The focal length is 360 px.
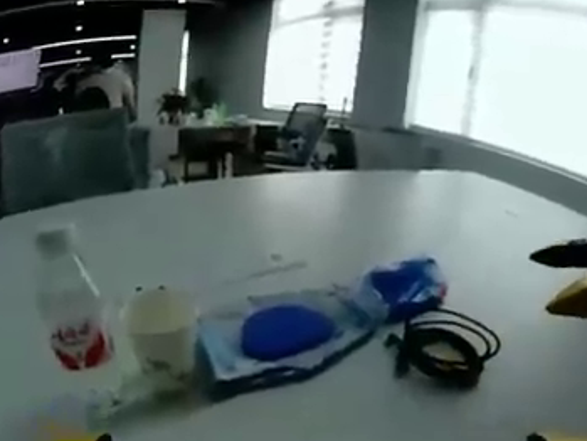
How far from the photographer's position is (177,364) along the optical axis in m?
0.300

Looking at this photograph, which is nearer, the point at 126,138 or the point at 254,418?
the point at 254,418

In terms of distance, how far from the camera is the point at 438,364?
1.099 feet

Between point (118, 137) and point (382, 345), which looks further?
point (118, 137)

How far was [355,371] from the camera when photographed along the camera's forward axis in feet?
1.099

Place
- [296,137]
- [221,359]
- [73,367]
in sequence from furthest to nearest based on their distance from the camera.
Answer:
1. [296,137]
2. [221,359]
3. [73,367]

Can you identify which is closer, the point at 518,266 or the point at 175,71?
the point at 518,266

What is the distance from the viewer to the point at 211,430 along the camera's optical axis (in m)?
0.263

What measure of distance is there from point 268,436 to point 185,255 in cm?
36.7

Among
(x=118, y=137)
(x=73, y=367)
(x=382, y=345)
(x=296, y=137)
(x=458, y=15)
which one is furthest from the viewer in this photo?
(x=296, y=137)

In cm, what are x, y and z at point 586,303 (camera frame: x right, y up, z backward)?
(20.7, -5.3, -18.6)

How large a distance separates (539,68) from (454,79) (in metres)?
0.647

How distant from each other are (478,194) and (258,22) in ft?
13.902

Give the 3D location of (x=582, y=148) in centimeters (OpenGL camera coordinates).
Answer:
(160.8, 48.0, -151.3)

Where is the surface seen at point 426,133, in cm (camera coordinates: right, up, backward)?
(94.9, 65.8, -244.3)

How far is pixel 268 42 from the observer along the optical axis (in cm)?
410.8

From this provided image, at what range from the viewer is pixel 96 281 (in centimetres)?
48.0

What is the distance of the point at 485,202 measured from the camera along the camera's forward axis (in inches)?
38.64

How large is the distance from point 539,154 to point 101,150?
2.212 m

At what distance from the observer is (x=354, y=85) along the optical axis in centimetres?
300.7

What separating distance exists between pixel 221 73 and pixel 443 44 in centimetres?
384.8

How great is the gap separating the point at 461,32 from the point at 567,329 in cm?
240.2

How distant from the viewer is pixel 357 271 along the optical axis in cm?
53.2
